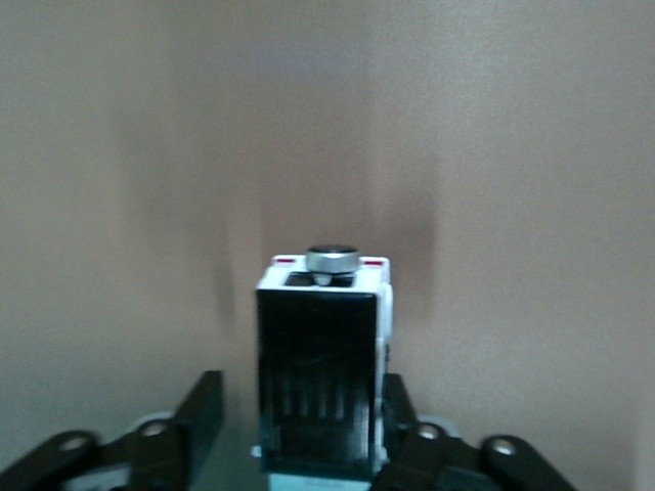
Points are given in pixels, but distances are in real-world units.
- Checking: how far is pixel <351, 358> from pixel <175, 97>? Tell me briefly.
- Around 118 millimetres, point to point.
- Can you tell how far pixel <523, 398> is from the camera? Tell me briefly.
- That's 157 millimetres.
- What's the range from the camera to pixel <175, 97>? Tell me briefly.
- Roughly 153 millimetres.
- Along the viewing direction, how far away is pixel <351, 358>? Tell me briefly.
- Its depth is about 125 millimetres.
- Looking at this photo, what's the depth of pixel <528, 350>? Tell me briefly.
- Depth: 154 millimetres.
